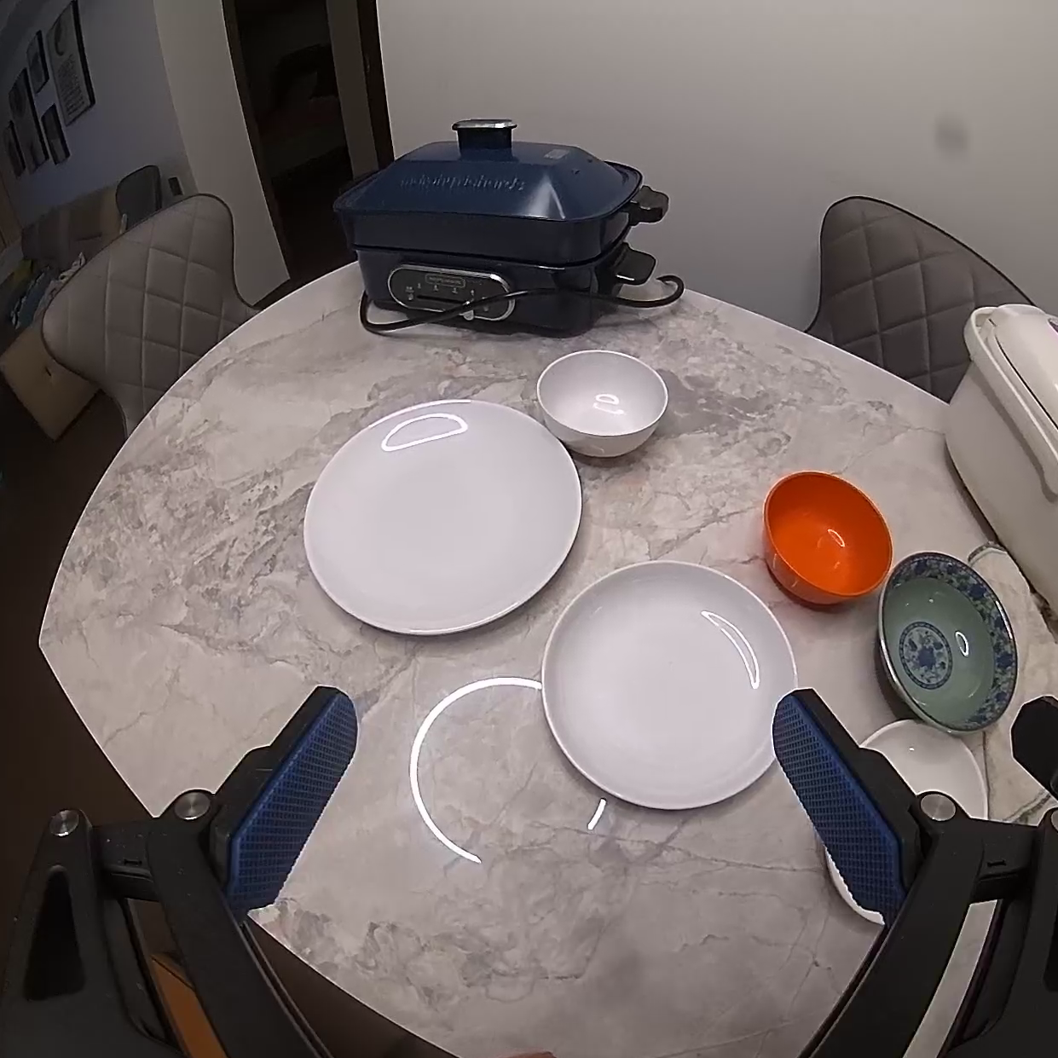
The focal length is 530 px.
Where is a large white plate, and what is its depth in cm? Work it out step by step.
Position in the image: (444, 513)
Edge pixels: (305, 544), (579, 489)
Apparent size = sqrt((579 - 305)^2 + (544 - 489)^2) = 279 px
True size: about 22.5 cm
Depth = focal length * true size / apparent size = 530 * 22.5 / 279 = 42.7 cm
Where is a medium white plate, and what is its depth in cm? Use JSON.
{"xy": [667, 667], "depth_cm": 35.6}
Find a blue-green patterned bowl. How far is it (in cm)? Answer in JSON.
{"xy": [946, 637], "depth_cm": 35.3}
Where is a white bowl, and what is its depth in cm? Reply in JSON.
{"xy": [601, 401], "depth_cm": 46.3}
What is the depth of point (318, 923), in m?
0.25
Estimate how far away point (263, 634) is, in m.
0.36
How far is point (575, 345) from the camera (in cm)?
54.0
